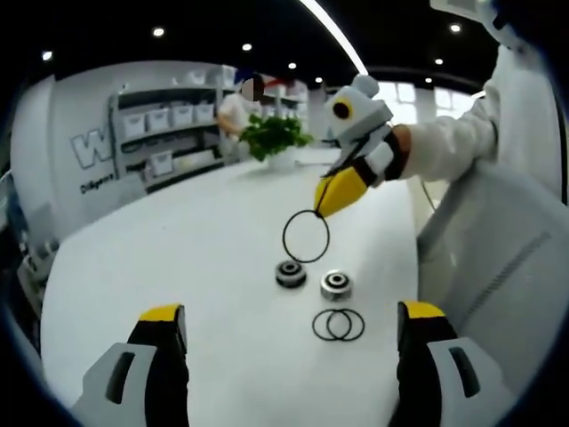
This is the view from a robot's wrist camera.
In camera coordinates, the surface at 295,269 has a depth of 248 mm.
Between the surface at 321,351 and the surface at 293,98, the more distant from the lens is the surface at 293,98.
The distance separating the surface at 418,100 and the surface at 366,124 is roughly 5244 mm.
From the lens, the surface at 420,313 is about 73 mm away.
From the camera's viewpoint, the farther of the surface at 419,81 and the surface at 366,124 is the surface at 419,81.
Measured from the camera, the surface at 418,100 is 3221 mm away.
The straight-line distance between the surface at 295,269 and the surface at 293,98 is 4265 mm.
